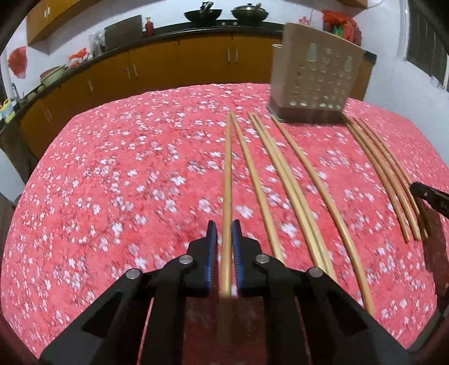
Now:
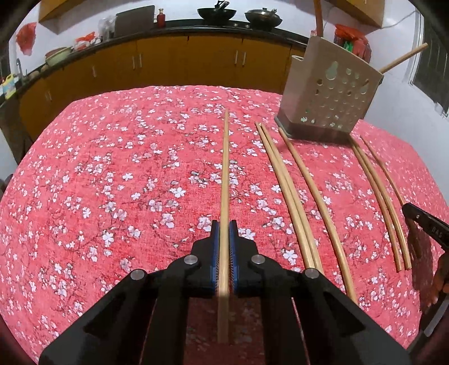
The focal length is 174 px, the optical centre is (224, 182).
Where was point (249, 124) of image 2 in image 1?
[242, 114]
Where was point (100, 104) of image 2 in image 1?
[101, 114]
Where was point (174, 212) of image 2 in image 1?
[175, 198]
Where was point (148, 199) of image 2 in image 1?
[151, 189]
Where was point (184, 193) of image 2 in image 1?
[184, 181]
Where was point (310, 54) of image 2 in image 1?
[287, 40]
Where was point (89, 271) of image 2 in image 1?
[100, 260]
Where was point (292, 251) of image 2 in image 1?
[290, 224]
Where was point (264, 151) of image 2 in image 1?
[257, 136]
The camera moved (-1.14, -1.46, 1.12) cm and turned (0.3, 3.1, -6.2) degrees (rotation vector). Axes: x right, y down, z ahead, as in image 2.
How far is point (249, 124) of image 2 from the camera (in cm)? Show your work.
Same point in image 1: (242, 114)
Lens distortion: small
Corrected for the turn = (242, 114) rotated by (-0.3, -3.1, 6.2) degrees = (240, 117)
Disparity in x = 240 − 249 = -9 px, too small to triangulate
Depth ≈ 23.0 cm
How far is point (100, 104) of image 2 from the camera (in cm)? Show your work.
Same point in image 1: (101, 114)
Lens distortion: too large to triangulate
Depth ≈ 25.1 cm
